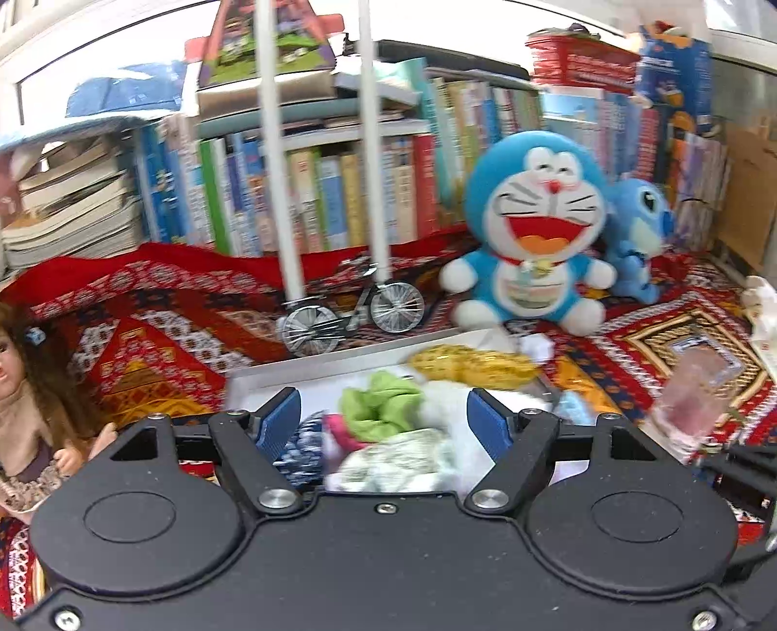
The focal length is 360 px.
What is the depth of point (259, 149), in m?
0.363
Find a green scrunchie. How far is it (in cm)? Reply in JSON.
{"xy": [376, 415], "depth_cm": 28.6}
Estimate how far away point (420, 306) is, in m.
0.460
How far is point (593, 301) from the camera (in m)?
0.406
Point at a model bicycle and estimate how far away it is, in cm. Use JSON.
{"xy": [314, 327], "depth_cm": 41.5}
